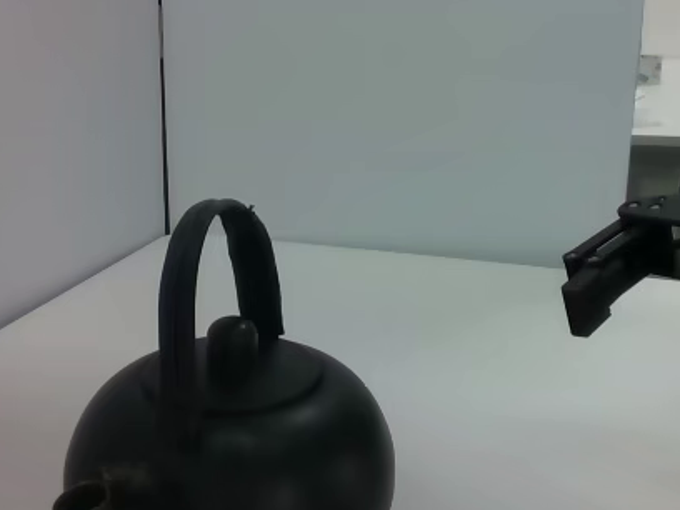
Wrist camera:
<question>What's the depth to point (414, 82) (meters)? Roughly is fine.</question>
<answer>0.81m</answer>
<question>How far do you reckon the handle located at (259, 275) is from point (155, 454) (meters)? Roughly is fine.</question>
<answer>0.09m</answer>
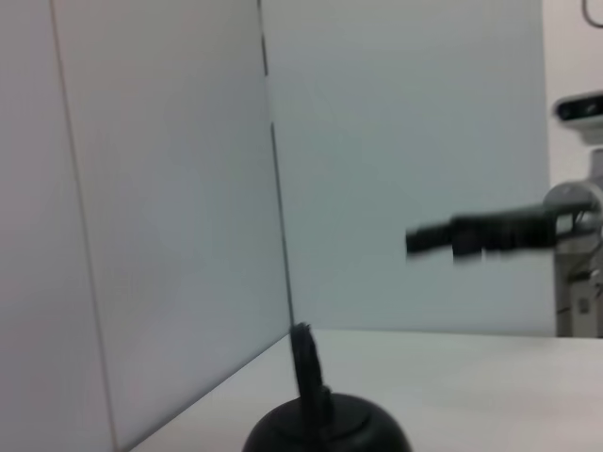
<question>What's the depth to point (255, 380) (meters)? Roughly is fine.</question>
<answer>0.76m</answer>
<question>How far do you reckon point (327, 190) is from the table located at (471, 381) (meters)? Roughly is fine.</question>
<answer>0.35m</answer>
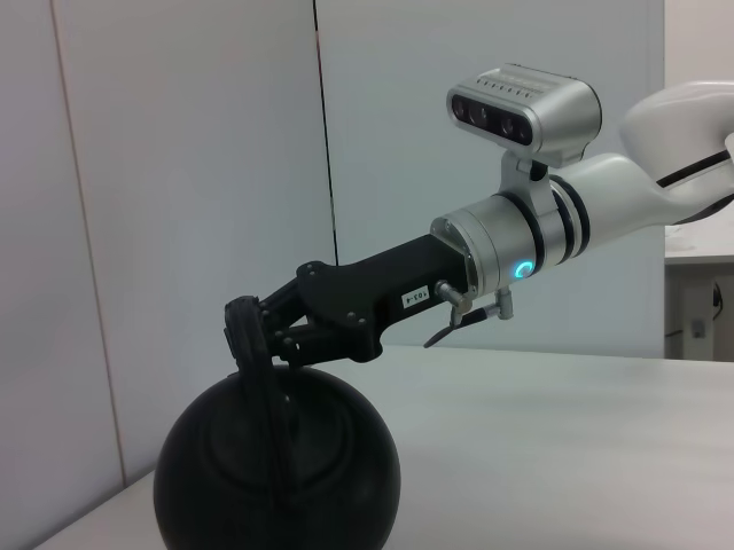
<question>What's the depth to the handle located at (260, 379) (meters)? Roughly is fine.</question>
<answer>0.35m</answer>
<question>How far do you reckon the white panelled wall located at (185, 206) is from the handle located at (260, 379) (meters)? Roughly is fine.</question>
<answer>0.35m</answer>
